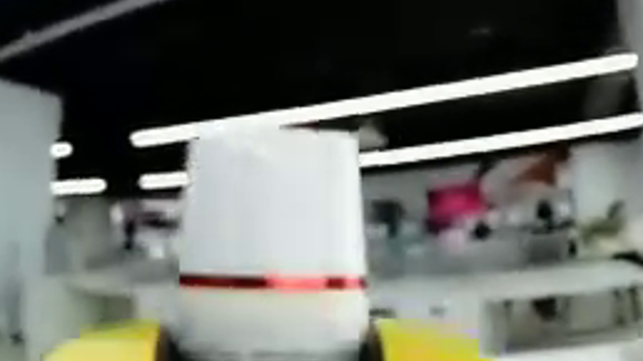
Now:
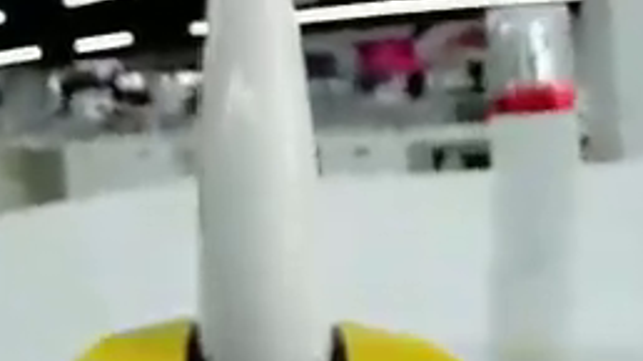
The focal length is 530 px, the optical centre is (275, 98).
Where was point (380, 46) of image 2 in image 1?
[447, 189]
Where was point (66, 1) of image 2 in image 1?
[135, 140]
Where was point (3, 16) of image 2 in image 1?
[71, 147]
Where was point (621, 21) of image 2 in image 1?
out of view
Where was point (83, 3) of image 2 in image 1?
[152, 144]
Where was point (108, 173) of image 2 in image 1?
hidden
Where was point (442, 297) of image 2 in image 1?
out of view
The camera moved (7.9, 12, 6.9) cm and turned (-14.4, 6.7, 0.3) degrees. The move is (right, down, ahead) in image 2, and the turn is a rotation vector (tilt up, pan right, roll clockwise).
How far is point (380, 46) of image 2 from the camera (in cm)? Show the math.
Same point in image 1: (447, 189)
Lens distortion: too large to triangulate
Depth by eye ≈ 514.3 cm
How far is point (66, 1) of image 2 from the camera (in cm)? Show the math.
Same point in image 1: (135, 140)
Lens distortion: too large to triangulate
Depth by eye ≈ 501.4 cm
